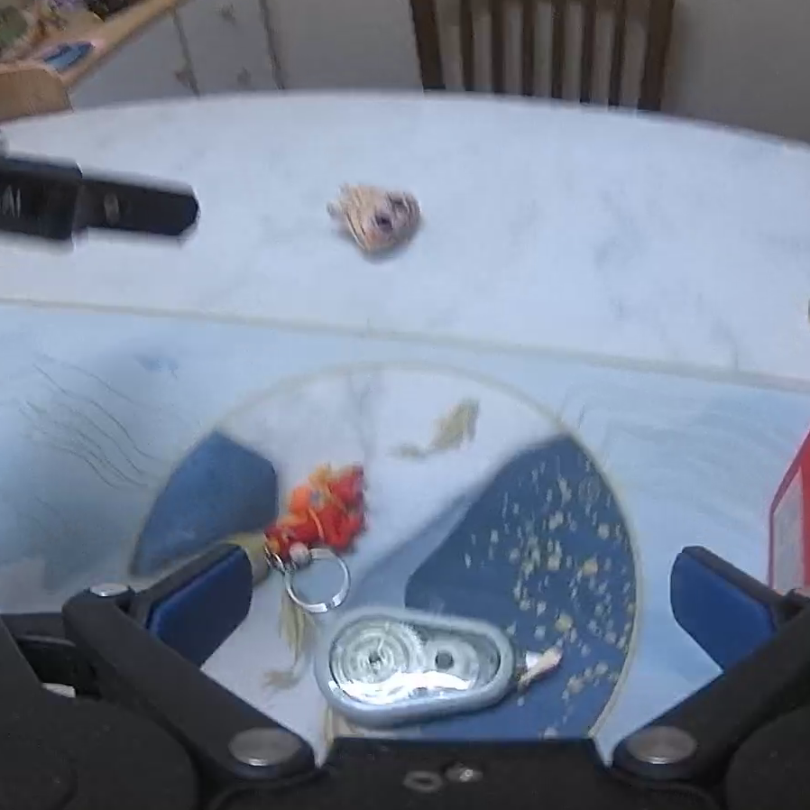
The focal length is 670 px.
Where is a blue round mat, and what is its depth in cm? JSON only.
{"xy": [535, 530], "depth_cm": 31.4}
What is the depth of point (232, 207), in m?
0.49
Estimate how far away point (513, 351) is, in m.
0.39
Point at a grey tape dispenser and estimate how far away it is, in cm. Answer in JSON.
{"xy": [418, 666], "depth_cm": 25.7}
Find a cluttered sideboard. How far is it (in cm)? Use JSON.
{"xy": [120, 7], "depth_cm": 85.4}
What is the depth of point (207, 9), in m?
0.95
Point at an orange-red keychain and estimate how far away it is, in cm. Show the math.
Location: (323, 508)
Endpoints: (272, 523), (352, 543)
Size in the image = √((352 - 272)² + (543 - 523)²) = 82 px
Physical size ≈ 4.0 cm
Distance from the camera = focal length × physical size / size in the image = 670 × 4.0 / 82 = 32.7 cm
